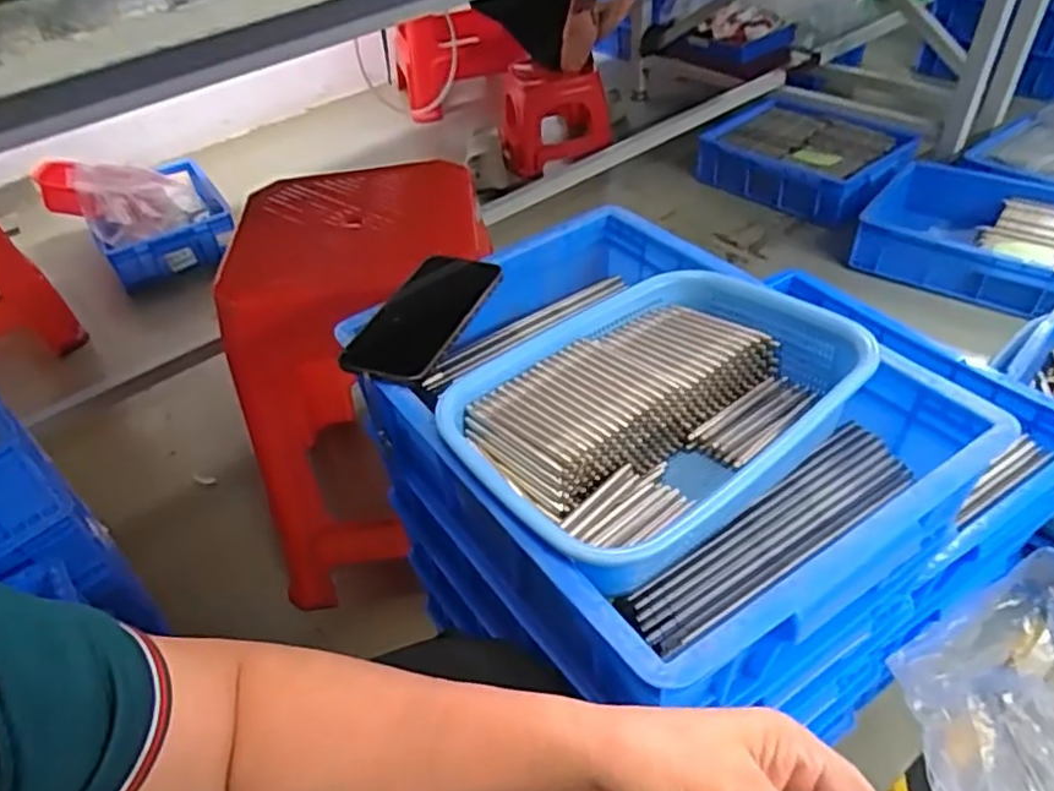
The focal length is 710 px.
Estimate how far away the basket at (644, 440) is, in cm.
52.0
